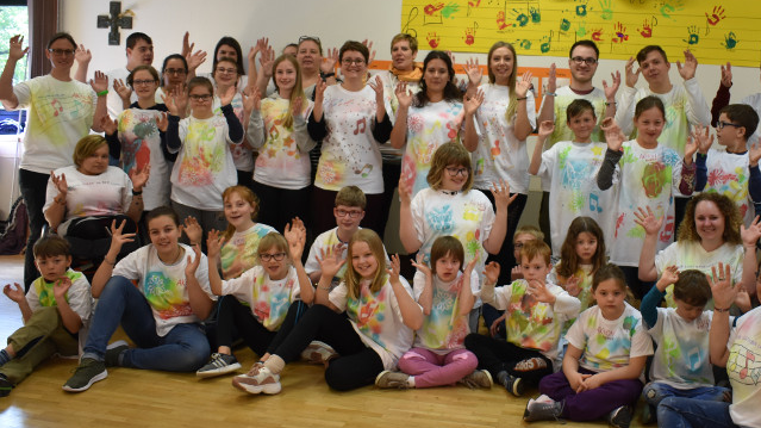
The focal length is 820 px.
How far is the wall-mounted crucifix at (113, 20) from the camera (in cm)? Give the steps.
Edge pixels: (133, 13), (107, 42)
Physical size ≈ 28.9 cm
Apparent size = √((133 - 107)² + (42 - 13)²) = 39 px
Distance from the camera = focal length × physical size / apparent size = 820 × 28.9 / 39 = 607.6 cm
